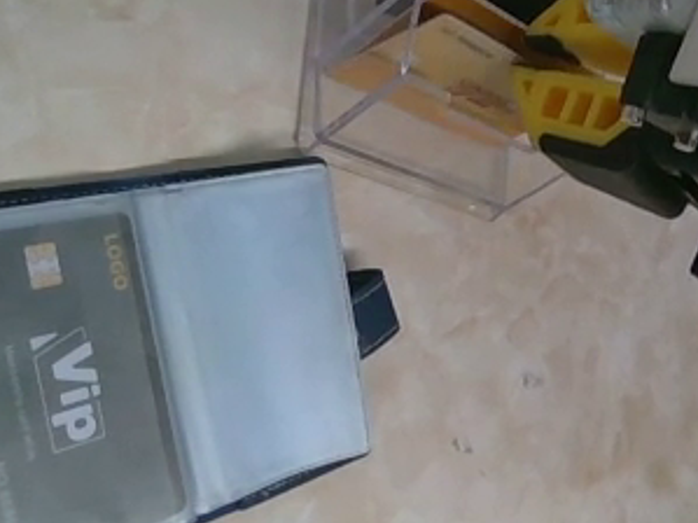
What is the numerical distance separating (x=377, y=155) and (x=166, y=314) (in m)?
0.11

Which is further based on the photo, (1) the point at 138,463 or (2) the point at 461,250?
(2) the point at 461,250

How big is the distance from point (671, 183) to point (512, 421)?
0.476ft

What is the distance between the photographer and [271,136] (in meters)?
0.31

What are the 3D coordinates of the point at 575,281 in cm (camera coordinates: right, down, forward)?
(10.4, 0.9, 41.8)

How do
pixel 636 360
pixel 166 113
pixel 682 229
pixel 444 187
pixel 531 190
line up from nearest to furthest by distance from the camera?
1. pixel 166 113
2. pixel 444 187
3. pixel 531 190
4. pixel 636 360
5. pixel 682 229

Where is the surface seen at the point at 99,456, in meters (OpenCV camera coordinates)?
(-0.066, 0.052, 0.245)

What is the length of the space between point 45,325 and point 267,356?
2.73 inches

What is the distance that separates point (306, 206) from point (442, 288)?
0.08 metres

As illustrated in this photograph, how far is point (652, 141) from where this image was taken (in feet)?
0.82

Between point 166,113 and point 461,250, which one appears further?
point 461,250

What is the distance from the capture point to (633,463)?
438 millimetres

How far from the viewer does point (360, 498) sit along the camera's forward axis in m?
0.32

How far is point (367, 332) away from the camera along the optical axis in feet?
1.02

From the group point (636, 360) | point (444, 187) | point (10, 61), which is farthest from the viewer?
point (636, 360)

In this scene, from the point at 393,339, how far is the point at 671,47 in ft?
0.54

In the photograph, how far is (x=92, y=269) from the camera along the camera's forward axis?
249 mm

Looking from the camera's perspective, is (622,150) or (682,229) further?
(682,229)

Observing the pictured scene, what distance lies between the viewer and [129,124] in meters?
0.27

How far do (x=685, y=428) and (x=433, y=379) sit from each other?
198 millimetres

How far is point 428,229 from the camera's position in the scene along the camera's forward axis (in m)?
0.35

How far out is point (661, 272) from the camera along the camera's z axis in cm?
47.0

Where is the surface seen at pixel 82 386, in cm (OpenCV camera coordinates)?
(-6.9, 3.3, 24.4)
